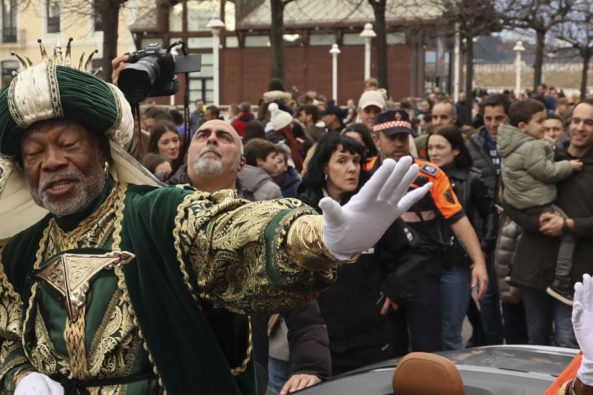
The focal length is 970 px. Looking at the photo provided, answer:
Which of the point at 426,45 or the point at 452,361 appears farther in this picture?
the point at 426,45

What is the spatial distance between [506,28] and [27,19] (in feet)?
90.3

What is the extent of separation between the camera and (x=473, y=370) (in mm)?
3702

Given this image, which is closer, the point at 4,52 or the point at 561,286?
the point at 561,286

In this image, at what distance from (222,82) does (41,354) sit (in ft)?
129

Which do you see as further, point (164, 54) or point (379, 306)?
point (379, 306)

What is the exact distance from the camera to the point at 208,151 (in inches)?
185

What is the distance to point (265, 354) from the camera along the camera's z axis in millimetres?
4493

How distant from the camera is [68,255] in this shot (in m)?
2.57

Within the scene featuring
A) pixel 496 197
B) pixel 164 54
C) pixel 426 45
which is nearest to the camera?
pixel 164 54

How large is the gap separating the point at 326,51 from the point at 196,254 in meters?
38.1

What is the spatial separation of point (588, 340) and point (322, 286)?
2.97ft

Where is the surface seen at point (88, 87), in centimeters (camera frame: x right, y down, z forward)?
(-55, -29, 261)

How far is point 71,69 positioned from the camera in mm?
2622

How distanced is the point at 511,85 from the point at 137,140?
242 ft

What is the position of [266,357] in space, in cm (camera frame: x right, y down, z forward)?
(-14, 74, 452)

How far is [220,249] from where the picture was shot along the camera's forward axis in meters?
2.28

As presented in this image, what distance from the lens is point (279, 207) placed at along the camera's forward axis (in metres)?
2.21

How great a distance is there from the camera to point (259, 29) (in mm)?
39667

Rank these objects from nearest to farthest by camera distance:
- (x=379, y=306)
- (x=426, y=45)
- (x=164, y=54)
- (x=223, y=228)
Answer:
(x=223, y=228)
(x=164, y=54)
(x=379, y=306)
(x=426, y=45)

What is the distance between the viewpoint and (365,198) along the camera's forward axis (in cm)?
187

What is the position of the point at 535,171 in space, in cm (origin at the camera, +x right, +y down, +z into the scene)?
(146, -16, 588)

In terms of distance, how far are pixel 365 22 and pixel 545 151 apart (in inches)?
1263
